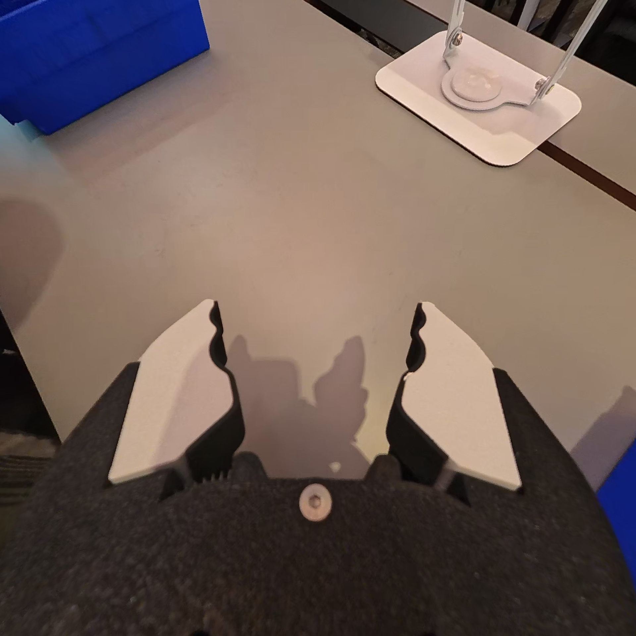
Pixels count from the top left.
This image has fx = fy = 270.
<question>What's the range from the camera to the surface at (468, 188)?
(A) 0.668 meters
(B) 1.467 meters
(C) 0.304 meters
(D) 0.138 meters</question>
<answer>(C) 0.304 meters</answer>
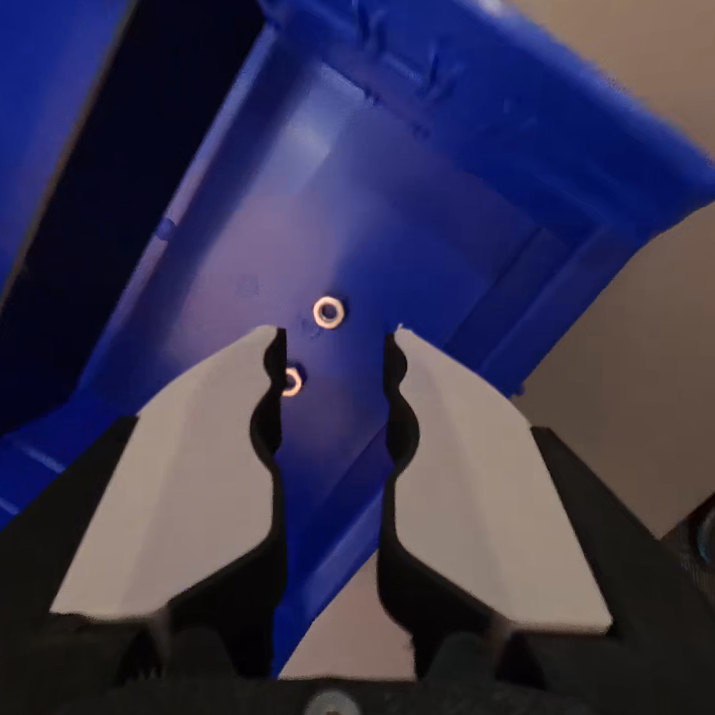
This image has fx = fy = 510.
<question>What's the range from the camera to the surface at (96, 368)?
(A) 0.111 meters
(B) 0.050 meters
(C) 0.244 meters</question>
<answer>(C) 0.244 meters</answer>
